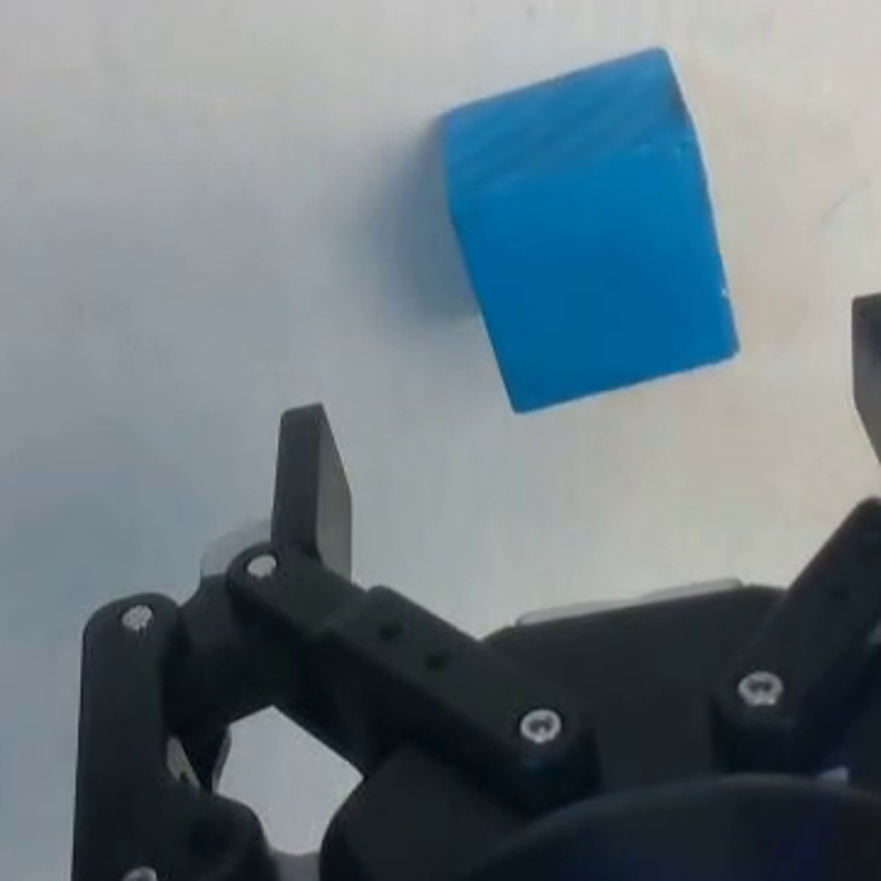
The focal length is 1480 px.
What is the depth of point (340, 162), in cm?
33.7
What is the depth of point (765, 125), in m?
0.33
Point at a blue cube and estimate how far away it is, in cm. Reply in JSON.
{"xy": [579, 198], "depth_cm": 28.5}
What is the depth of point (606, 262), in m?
0.29
